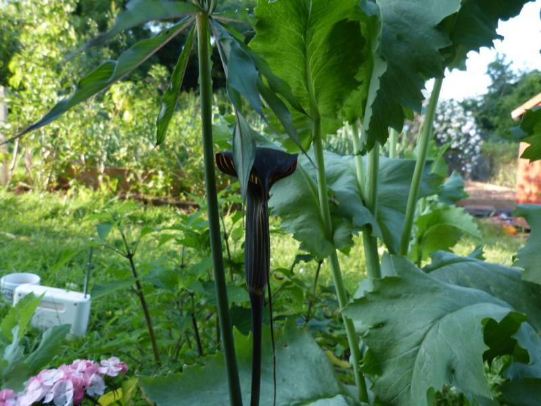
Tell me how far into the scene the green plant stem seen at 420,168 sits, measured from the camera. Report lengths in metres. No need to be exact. Approximately 0.84 m.
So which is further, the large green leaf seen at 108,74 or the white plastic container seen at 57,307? The white plastic container, I'd say.
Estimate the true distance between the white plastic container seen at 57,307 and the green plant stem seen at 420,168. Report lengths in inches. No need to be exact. Best guess: 35 in.
